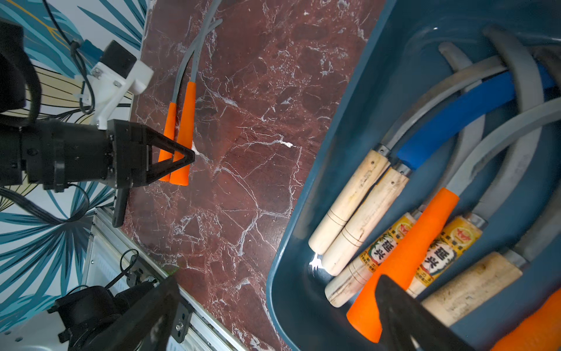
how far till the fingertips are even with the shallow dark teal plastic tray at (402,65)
approx. 17.3 centimeters
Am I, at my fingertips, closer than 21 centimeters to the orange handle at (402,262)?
yes
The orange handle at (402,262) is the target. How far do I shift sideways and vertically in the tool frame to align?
right 11.4 centimeters, then down 6.0 centimeters
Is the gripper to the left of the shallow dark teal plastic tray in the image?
yes
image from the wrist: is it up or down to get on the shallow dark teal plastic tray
up
